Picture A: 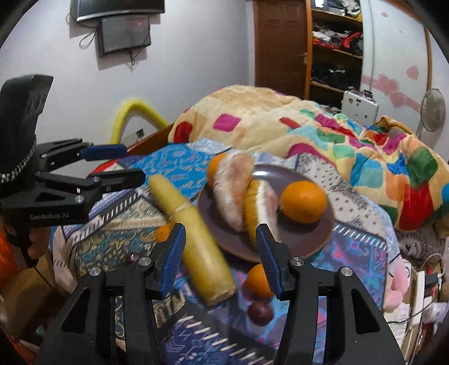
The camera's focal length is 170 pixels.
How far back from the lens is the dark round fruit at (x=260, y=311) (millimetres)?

Depth: 125 millimetres.

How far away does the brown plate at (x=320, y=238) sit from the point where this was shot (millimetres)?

It's 177 millimetres away.

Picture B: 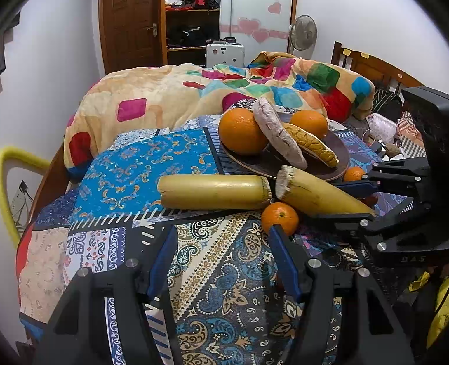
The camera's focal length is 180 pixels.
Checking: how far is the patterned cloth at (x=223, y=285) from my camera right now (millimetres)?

The depth is 125 millimetres.

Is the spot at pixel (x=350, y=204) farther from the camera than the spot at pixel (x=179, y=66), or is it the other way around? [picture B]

The spot at pixel (x=179, y=66) is the more distant one.

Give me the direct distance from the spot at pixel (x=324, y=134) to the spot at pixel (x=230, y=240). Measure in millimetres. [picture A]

Straight line: 598 millimetres.

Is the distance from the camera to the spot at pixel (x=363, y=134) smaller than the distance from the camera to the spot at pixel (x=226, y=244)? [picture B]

No.

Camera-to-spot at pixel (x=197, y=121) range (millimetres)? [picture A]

682 millimetres.

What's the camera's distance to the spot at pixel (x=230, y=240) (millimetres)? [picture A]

The camera is 192 millimetres from the spot at pixel (x=230, y=240).

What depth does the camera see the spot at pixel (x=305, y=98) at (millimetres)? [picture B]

549 millimetres from the camera.

